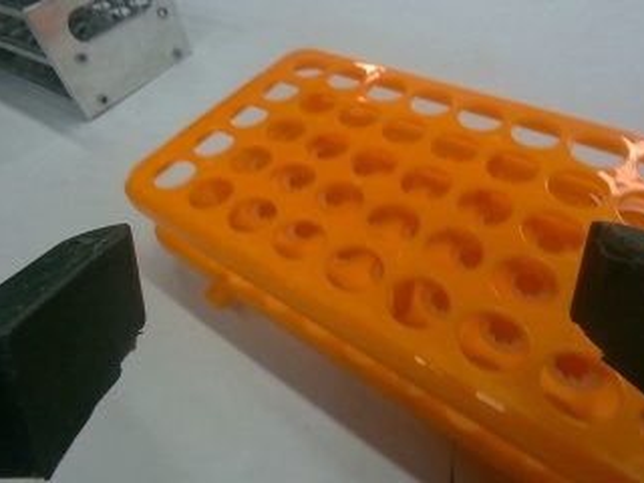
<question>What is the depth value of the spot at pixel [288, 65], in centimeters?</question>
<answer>I'd estimate 22.2 centimeters.</answer>
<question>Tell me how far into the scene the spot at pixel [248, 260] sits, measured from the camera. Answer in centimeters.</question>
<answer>14.6 centimeters.</answer>
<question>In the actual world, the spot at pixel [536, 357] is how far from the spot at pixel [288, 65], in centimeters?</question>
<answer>Roughly 17.8 centimeters.</answer>
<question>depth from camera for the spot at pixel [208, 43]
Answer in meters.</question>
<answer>That's 0.356 meters.</answer>
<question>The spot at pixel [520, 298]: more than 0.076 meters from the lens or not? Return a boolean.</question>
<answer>true</answer>
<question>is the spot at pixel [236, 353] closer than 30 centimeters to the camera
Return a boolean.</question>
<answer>true</answer>
